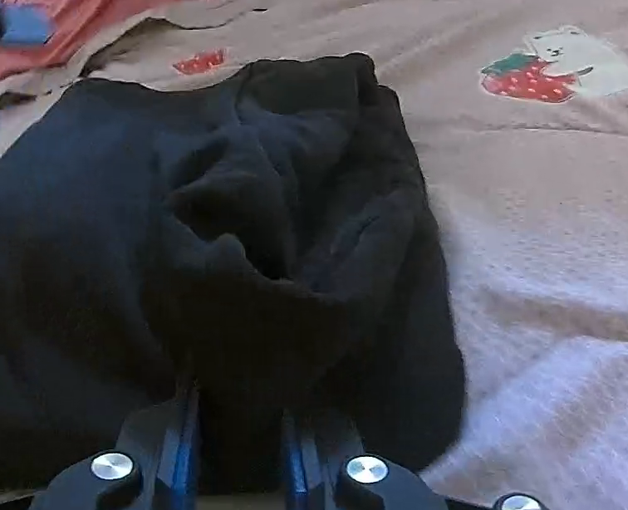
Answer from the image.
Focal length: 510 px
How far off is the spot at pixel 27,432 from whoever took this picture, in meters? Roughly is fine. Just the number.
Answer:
0.12
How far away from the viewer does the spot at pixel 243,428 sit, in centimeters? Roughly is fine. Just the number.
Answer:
11
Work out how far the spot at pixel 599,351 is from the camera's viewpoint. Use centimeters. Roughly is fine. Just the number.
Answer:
13
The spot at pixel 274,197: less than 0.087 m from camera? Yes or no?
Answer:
No
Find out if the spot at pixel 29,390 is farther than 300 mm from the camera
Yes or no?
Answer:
No
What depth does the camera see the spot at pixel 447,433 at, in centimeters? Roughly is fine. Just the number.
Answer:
12
